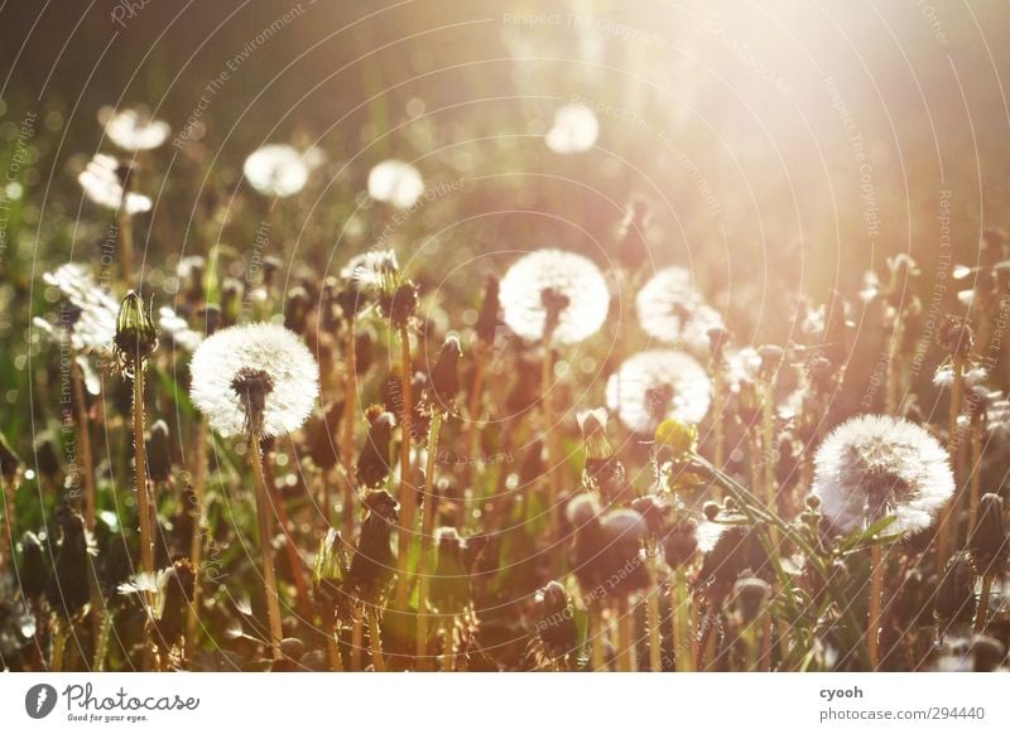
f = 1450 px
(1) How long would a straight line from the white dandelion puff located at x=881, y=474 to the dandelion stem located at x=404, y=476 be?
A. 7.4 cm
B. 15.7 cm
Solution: B
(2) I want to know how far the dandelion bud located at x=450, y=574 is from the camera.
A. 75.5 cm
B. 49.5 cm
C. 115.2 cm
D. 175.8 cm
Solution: B
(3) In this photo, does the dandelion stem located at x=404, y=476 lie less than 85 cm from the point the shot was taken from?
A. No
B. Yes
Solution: B
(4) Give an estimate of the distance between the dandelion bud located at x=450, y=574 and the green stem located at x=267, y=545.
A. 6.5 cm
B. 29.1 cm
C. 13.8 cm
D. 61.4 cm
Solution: A
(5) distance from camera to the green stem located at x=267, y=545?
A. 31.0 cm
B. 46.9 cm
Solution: B
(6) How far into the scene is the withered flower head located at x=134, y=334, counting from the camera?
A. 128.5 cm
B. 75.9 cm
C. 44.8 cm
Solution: C
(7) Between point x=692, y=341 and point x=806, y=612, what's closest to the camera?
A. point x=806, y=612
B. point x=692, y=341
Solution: A
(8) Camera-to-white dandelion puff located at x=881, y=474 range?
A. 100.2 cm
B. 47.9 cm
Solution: B
